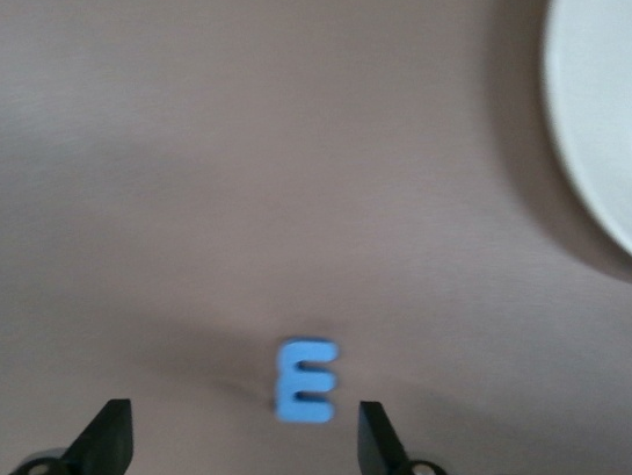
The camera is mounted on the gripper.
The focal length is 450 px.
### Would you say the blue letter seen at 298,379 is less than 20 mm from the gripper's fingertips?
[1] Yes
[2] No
[2]

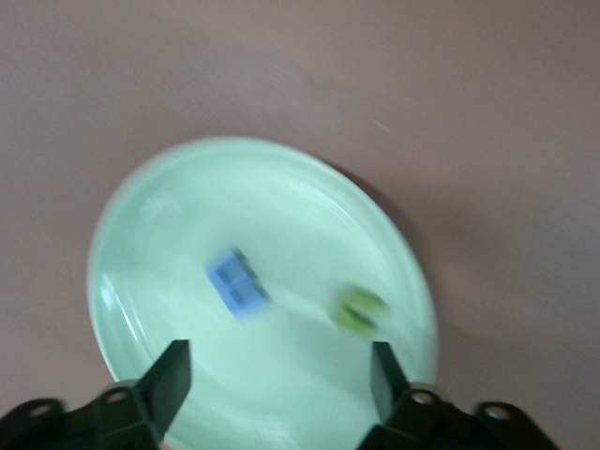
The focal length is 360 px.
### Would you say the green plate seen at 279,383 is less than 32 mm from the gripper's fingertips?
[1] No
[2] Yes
[1]

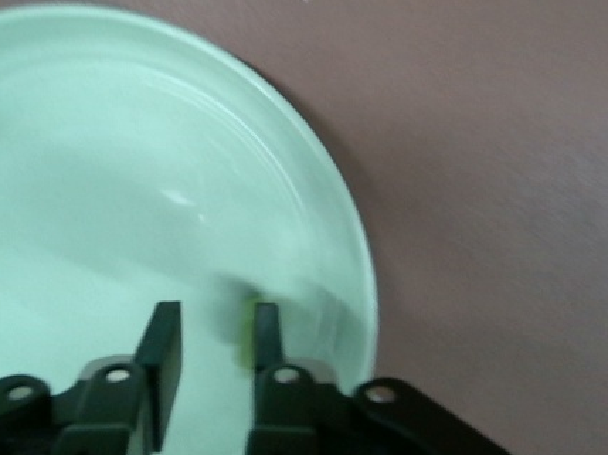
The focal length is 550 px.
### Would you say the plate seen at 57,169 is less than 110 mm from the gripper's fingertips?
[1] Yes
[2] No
[1]

